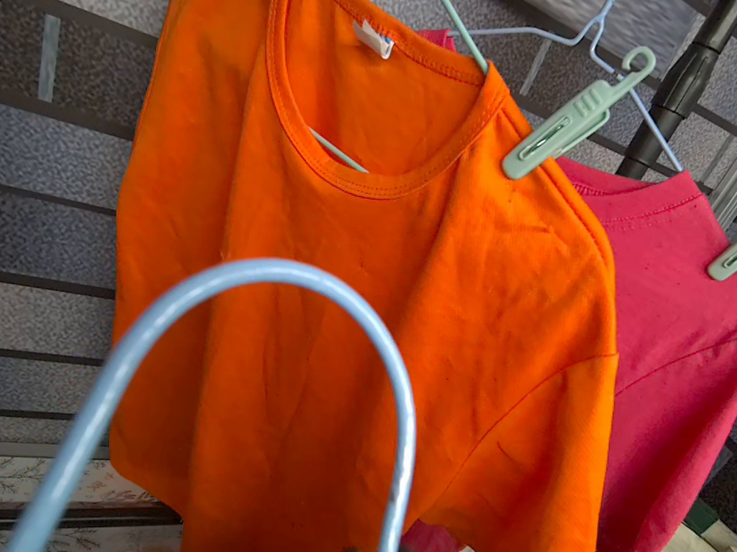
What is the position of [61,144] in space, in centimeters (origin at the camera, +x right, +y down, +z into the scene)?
(-29.3, -11.7, 47.6)

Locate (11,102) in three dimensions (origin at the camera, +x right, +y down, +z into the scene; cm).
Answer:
(-32.0, -14.6, 44.7)

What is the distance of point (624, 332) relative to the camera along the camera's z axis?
0.369m

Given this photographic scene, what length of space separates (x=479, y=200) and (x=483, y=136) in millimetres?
32

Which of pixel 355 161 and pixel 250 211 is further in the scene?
pixel 250 211

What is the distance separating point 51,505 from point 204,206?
0.386m

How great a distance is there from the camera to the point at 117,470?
0.602 meters

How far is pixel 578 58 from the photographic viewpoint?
0.609 metres

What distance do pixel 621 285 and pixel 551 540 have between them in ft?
0.633

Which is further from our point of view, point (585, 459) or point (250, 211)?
point (250, 211)

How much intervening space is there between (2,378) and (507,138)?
2.001 ft

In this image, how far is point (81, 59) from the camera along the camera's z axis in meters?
0.449

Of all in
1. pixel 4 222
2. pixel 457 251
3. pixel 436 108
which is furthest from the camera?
pixel 4 222

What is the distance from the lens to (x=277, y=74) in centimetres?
33.8

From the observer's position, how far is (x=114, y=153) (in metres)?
0.494

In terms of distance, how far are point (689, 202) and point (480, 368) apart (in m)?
0.195

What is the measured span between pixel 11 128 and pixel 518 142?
45.5cm

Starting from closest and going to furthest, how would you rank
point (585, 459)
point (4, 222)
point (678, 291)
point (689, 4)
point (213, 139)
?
point (585, 459), point (678, 291), point (213, 139), point (4, 222), point (689, 4)

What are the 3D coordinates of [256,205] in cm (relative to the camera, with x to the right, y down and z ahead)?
(-8.3, -4.9, 36.8)

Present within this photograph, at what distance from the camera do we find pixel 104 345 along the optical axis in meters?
0.590

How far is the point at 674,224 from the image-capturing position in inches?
13.63

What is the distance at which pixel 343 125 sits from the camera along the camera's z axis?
1.103ft

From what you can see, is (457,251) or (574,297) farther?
(457,251)
